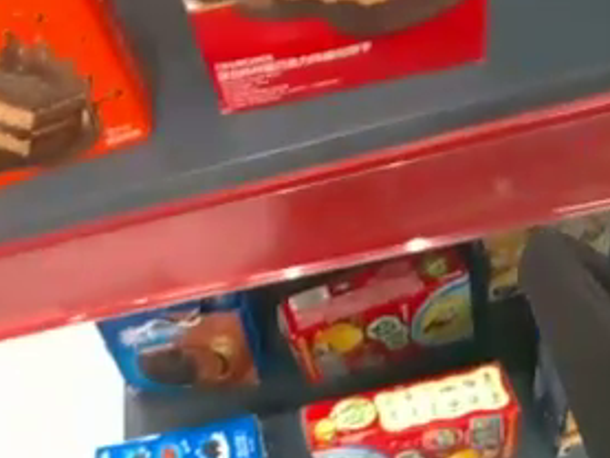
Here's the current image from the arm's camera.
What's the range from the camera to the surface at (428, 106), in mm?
260
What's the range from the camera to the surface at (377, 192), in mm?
264
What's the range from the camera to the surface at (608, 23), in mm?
270
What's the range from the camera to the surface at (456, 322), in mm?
620
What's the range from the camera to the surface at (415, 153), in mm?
259
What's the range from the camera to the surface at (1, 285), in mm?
271
